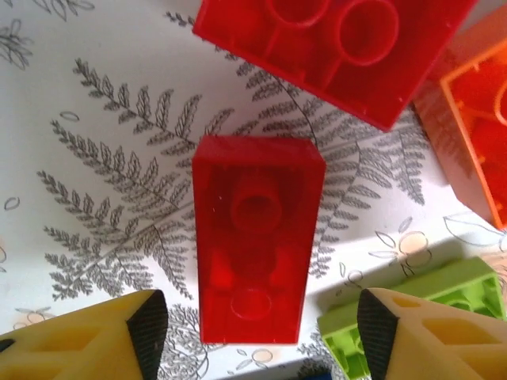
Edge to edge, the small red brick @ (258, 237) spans three centimetres.
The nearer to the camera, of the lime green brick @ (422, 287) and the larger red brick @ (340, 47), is the larger red brick.
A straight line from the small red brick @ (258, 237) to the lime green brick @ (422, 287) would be seven centimetres long.
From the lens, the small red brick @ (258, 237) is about eight centimetres away.
